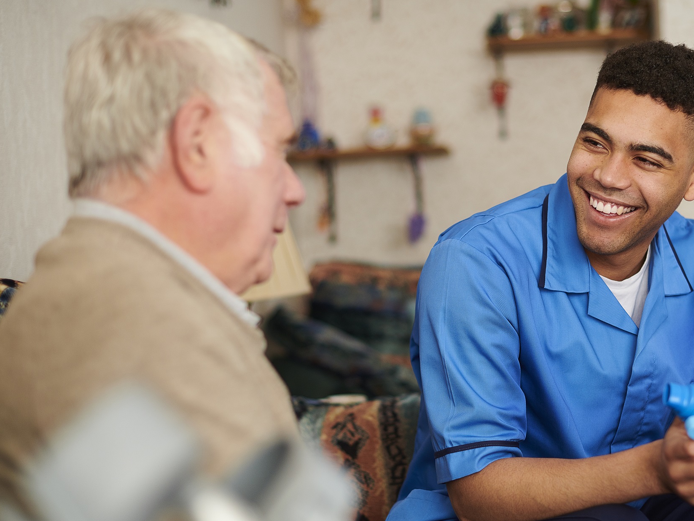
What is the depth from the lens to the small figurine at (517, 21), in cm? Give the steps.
Edge pixels: (517, 7), (517, 39)
Physical size parallel to the image plane ≈ 15.0 cm
Size in the image = 39 - 7 = 32 px
Focal length ≈ 710 px
Distance = focal length × physical size / size in the image = 710 × 15.0 / 32 = 332.8 cm
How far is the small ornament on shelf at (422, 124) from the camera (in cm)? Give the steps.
Edge pixels: (422, 107), (422, 144)
Physical size parallel to the image plane ≈ 17.1 cm
Size in the image = 144 - 107 = 37 px
Distance = focal length × physical size / size in the image = 710 × 17.1 / 37 = 328.1 cm
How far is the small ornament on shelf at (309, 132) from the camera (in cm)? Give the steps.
Edge pixels: (307, 118), (307, 150)
Physical size parallel to the image plane ≈ 15.3 cm
Size in the image = 150 - 118 = 32 px
Distance = focal length × physical size / size in the image = 710 × 15.3 / 32 = 339.5 cm
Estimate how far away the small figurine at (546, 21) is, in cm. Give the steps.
Edge pixels: (547, 4), (547, 34)
Physical size parallel to the image plane ≈ 13.5 cm
Size in the image = 34 - 4 = 30 px
Distance = focal length × physical size / size in the image = 710 × 13.5 / 30 = 319.5 cm
